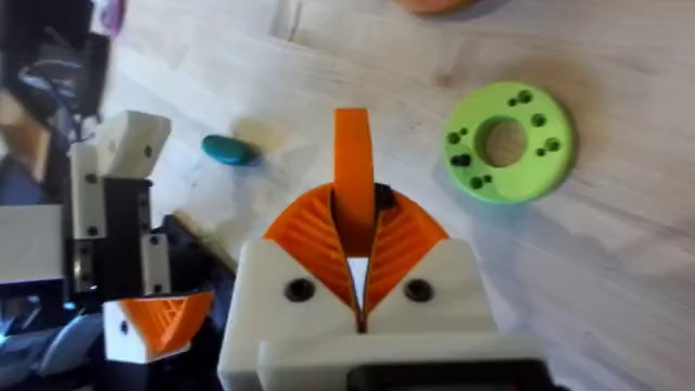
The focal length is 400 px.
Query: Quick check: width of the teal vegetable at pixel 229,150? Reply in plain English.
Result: Approximately 3.3 centimeters.
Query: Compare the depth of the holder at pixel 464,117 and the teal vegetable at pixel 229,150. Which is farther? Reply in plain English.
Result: The teal vegetable lies farther out.
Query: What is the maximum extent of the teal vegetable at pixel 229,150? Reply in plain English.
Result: It's about 7.2 centimeters long.
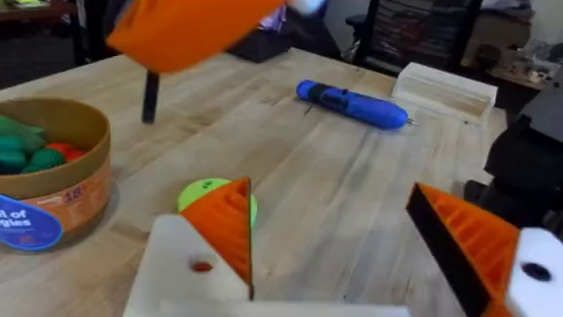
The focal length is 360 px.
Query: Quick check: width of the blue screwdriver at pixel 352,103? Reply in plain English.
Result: Approximately 4.6 centimeters.
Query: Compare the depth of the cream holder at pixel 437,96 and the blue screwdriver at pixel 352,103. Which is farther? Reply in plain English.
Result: The cream holder lies farther out.
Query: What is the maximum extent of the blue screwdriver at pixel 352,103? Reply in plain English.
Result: It's about 21.3 centimeters long.
